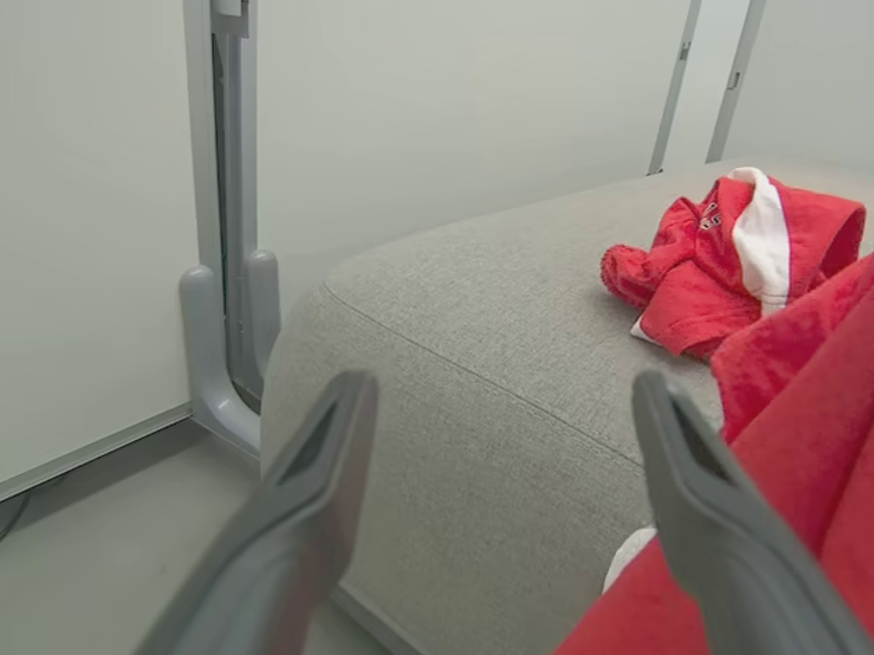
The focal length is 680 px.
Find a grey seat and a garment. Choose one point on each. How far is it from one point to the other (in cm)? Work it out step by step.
Grey seat: at (475, 312), depth ≈ 46.1 cm
Garment: at (745, 247), depth ≈ 40.8 cm
Gap in the image plane ≈ 17.1 cm
Depth gap = 46.1 - 40.8 = 5.3 cm
Total distance = sqrt(gap in the image plane^2 + depth gap^2) = sqrt(17.1^2 + 5.3^2) = 17.9 cm
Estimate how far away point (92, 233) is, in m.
0.608
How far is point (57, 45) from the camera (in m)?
0.527
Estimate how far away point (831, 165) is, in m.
1.225
